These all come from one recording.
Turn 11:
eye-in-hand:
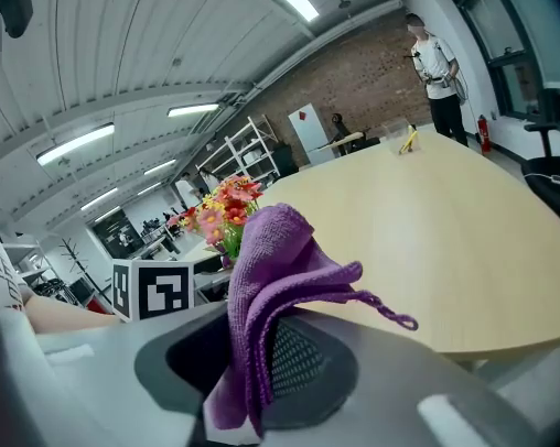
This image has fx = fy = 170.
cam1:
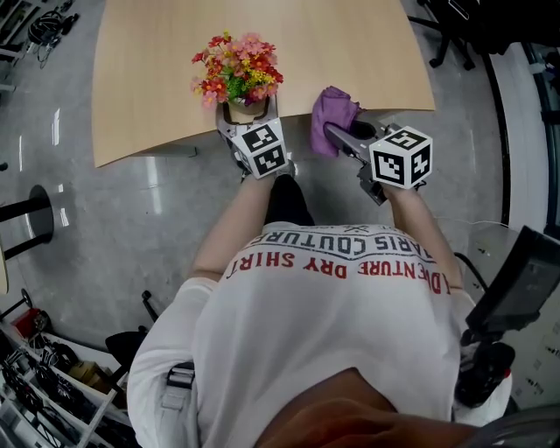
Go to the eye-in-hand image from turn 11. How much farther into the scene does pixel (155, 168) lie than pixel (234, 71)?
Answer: Depth difference is 5.4ft.
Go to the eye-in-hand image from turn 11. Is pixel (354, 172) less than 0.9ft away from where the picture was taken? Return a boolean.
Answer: False
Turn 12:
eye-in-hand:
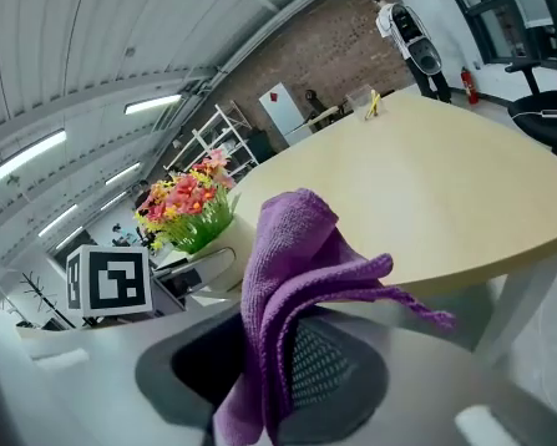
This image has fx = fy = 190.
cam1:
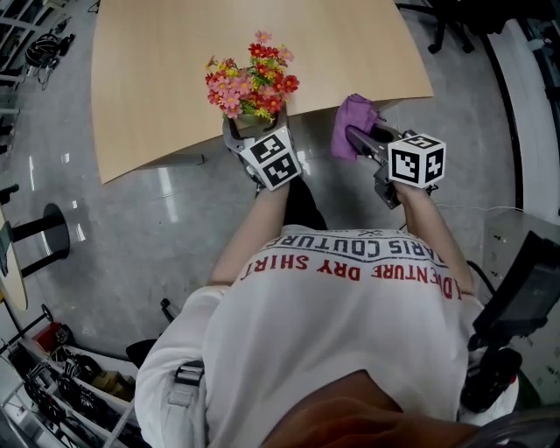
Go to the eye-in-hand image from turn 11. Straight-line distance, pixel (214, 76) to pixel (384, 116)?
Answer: That's roughly 11.6ft.
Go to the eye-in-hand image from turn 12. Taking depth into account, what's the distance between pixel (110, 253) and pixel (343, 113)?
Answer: I'd say 12.1ft.
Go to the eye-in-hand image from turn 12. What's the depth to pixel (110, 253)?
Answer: Roughly 0.5ft from the viewpoint.
